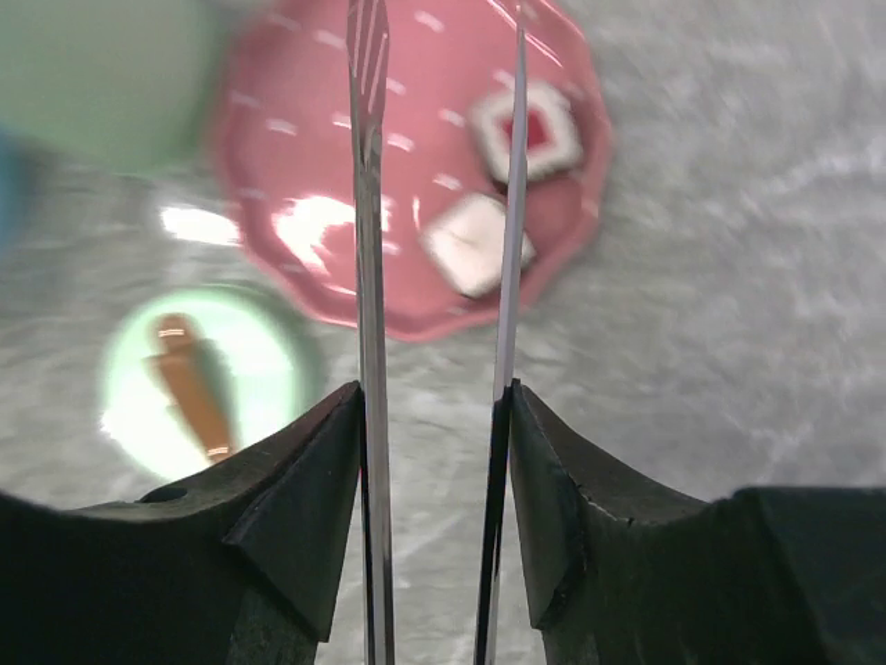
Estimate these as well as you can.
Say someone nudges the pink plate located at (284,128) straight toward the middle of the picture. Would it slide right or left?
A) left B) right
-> B) right
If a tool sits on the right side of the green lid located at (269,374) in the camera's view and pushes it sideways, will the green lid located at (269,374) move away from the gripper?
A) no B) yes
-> B) yes
